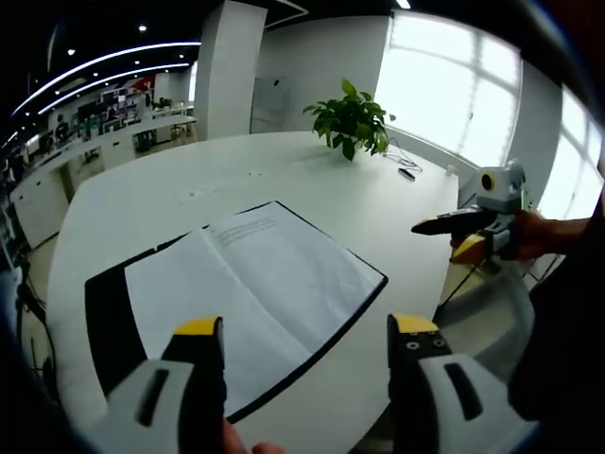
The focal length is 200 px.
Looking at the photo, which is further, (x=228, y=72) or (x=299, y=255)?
(x=228, y=72)

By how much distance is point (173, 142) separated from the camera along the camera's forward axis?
11.510 feet

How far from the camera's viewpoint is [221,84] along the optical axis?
6.566 feet

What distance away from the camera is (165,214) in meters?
0.39

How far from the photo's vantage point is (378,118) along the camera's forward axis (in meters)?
0.78

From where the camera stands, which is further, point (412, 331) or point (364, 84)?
point (364, 84)

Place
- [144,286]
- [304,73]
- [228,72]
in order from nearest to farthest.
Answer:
[144,286]
[228,72]
[304,73]

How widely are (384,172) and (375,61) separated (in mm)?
2086

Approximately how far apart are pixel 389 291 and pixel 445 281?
16.3 cm

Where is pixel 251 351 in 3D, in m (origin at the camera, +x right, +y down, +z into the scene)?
(-0.063, 0.148, 0.198)

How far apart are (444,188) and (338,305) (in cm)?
102.1

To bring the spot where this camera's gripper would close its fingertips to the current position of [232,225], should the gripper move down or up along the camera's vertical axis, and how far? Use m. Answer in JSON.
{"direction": "up", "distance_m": 0.061}

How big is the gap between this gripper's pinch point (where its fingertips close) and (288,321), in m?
0.14

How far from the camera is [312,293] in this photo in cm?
27.9

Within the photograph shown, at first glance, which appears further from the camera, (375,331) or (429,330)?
(375,331)

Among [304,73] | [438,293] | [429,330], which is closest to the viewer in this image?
[429,330]

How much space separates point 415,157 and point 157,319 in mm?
1883

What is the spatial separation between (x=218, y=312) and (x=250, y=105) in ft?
10.15

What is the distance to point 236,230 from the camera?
1.198 feet

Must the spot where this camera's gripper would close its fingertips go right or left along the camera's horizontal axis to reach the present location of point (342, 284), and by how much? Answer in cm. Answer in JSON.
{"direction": "right", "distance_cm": 5.6}

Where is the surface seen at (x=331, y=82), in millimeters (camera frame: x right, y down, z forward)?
(368, -1980, 2201)

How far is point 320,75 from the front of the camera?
2.23 m

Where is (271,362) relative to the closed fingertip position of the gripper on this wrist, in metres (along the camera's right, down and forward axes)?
(-0.042, 0.099, 0.075)

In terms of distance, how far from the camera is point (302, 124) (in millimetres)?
2764

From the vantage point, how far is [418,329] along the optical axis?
0.257ft

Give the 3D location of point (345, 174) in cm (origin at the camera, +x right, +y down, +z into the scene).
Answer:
(15.6, -20.0, 73.1)

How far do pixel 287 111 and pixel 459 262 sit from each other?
329.6 centimetres
